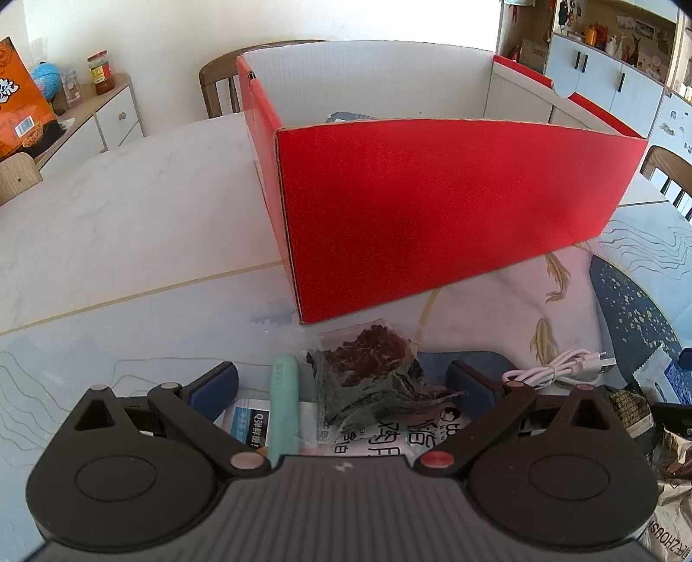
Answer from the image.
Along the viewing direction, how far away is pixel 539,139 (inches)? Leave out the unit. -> 4.6
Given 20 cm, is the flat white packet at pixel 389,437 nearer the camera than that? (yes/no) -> Yes
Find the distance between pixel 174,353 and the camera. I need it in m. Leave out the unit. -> 0.162
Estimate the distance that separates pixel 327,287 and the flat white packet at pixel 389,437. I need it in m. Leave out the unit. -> 0.074
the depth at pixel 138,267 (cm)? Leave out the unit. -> 20.4
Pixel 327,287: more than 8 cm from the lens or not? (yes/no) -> Yes
